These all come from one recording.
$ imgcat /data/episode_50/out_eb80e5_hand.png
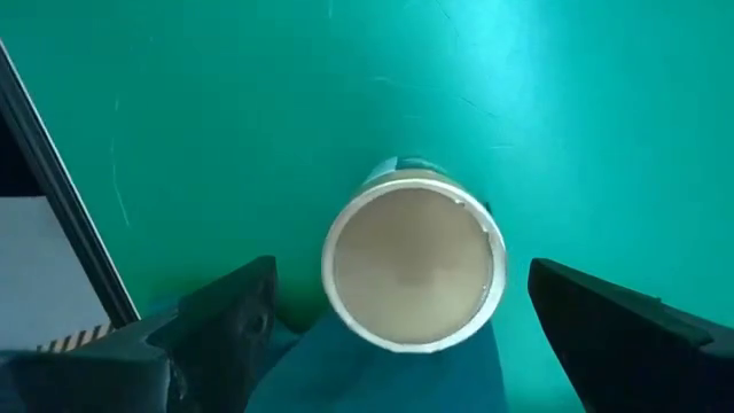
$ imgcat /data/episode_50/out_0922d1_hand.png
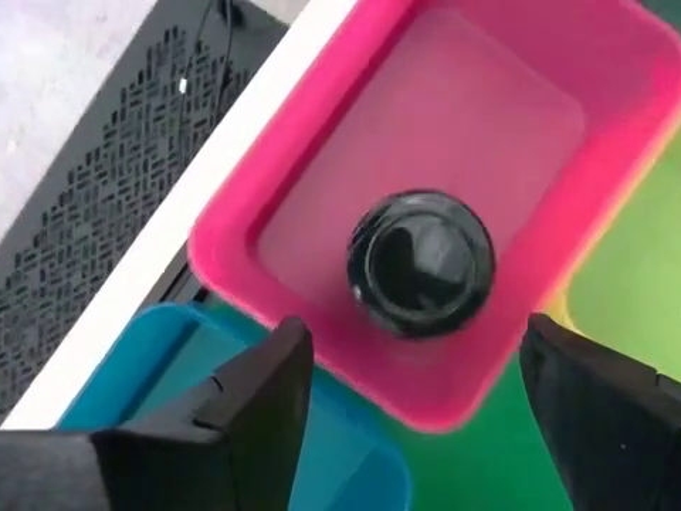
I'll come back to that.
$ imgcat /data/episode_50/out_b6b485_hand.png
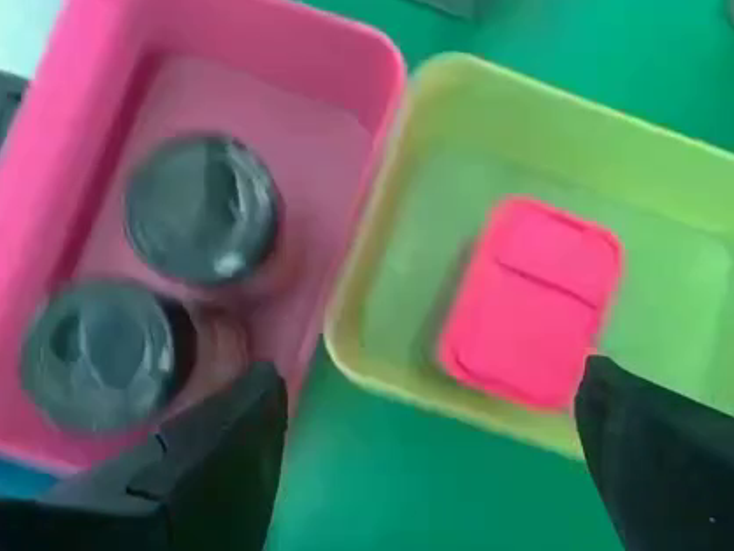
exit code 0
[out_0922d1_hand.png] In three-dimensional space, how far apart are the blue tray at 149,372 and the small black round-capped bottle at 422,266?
162mm
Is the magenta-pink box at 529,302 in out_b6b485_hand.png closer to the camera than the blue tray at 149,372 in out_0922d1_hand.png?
Yes
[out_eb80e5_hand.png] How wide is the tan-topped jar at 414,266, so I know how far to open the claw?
57mm
